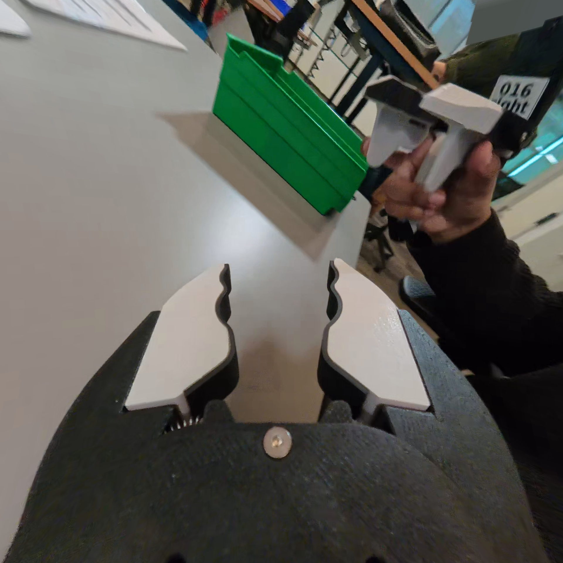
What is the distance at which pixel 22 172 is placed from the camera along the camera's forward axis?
0.176 metres

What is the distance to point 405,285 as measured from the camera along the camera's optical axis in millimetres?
376

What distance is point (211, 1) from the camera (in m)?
2.279

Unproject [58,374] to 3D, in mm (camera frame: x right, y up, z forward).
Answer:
(-122, -51, 129)

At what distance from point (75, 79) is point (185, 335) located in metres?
0.358

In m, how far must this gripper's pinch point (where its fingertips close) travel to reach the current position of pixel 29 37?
0.389

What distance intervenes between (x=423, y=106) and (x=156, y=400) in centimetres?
19.3

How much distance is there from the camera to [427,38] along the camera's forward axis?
1.226m

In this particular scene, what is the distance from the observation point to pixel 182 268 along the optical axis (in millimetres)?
209

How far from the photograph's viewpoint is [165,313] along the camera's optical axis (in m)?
0.090

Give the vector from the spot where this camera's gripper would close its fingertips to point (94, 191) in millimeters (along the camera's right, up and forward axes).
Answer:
(-158, 66, 56)

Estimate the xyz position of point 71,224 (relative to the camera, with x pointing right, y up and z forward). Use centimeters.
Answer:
(-15.7, 4.3, 17.6)

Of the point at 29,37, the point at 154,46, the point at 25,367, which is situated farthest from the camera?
the point at 154,46

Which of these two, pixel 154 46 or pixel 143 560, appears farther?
pixel 154 46

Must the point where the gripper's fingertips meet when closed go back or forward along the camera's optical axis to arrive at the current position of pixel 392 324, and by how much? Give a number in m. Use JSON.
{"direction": "back", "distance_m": 0.060}

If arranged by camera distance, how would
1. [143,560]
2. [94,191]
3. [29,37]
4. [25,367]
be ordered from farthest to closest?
[29,37]
[94,191]
[25,367]
[143,560]

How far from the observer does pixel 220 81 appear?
370 mm

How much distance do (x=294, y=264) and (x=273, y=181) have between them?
0.177m

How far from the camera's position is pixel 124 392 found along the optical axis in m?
0.064

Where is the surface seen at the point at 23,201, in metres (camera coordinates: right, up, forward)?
(-0.181, 0.056, 0.166)

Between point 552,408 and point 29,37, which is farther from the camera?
point 29,37

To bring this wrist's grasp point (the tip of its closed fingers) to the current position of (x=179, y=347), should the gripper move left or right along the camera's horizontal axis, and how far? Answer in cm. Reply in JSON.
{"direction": "left", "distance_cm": 3.2}

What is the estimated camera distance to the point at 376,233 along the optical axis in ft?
7.022

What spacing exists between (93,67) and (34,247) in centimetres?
28.4

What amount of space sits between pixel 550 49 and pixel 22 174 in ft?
1.339

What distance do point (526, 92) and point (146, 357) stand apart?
33.2cm

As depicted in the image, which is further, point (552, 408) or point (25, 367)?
point (552, 408)
